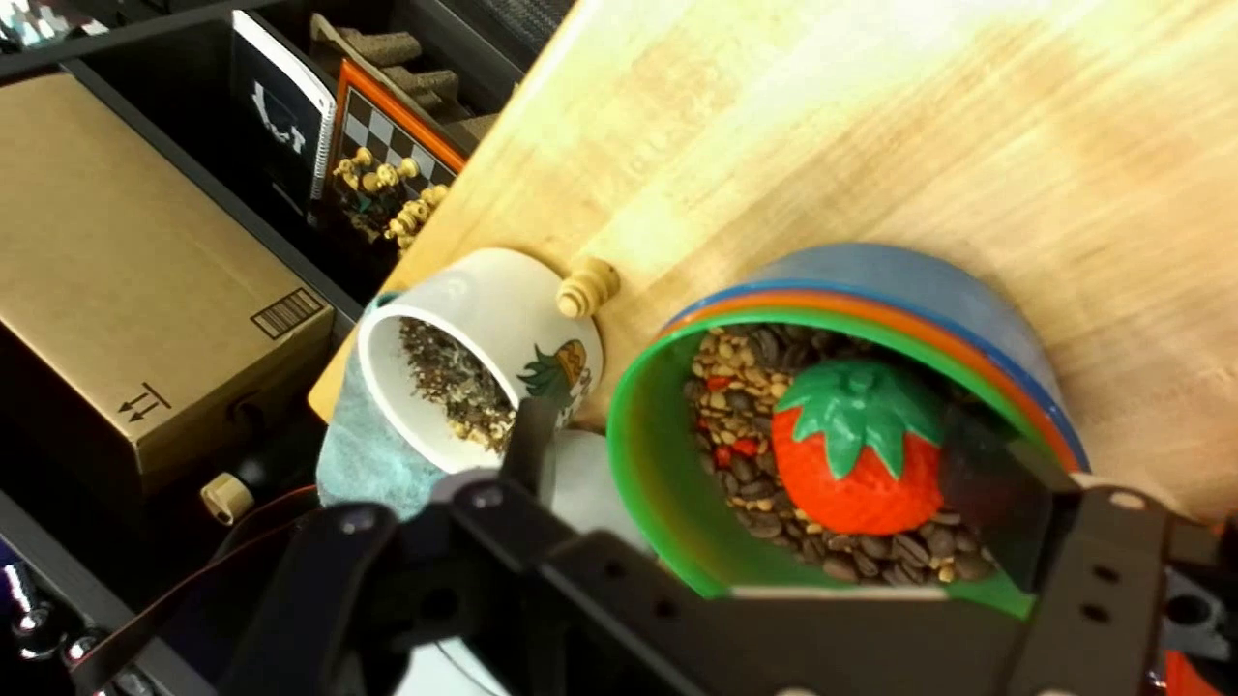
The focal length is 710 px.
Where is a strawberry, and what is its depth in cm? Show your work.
Pixel: (860, 449)
Endpoints: (854, 533), (861, 360)
Size in pixels = sqrt((861 - 854)^2 + (533 - 360)^2) = 173 px
Actual size: about 4.6 cm
Distance from the camera = focal length * actual size / size in pixels = 710 * 4.6 / 173 = 18.9 cm
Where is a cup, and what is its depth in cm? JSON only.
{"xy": [523, 323], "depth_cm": 24.7}
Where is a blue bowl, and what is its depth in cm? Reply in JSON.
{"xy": [889, 267], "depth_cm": 17.8}
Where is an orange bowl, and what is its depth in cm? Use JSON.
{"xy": [840, 299], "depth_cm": 16.1}
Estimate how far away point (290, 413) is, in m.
0.959
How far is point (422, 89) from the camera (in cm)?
124.6
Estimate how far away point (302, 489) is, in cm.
74.5
